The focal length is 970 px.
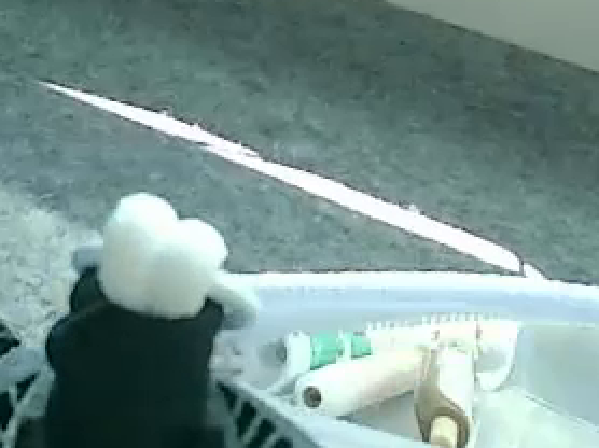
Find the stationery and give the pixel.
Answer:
(393,371)

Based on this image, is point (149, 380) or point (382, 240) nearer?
point (149, 380)

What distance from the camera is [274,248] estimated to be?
1.236ft

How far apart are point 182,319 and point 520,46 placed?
0.446 meters

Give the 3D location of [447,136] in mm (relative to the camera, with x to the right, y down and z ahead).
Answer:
(66, -39, 449)

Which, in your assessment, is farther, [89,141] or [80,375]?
[89,141]

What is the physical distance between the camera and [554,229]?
0.416 m

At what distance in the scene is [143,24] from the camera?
472mm

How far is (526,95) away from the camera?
484mm

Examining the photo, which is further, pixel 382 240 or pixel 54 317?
pixel 382 240

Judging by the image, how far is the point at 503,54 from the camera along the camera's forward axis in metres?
0.507

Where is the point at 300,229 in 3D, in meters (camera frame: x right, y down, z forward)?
(0.000, 0.002, 0.387)

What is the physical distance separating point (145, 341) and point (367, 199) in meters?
0.313

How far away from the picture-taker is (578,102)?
487mm

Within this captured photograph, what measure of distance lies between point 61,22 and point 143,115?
80mm

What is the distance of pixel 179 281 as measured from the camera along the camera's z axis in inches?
3.76

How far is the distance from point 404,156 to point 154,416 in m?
0.338

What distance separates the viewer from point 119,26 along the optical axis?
1.531 feet
